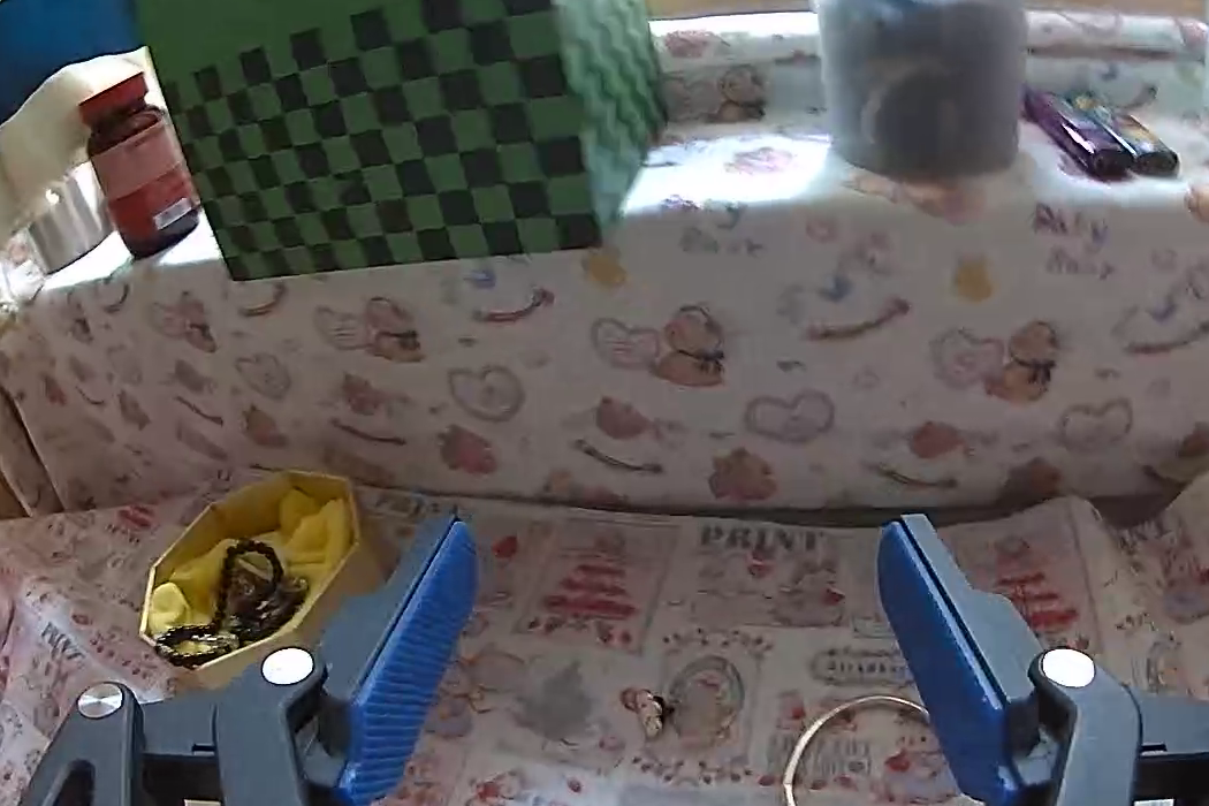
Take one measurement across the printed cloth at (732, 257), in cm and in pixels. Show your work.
Real size ~ 22.8 cm
Opposite edges: (722, 508), (743, 27)
Size in the image = sqrt((743 - 722)**2 + (508 - 27)**2) = 481 px
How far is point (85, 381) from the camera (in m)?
0.373
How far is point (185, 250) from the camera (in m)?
0.317
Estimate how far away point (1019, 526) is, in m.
0.271
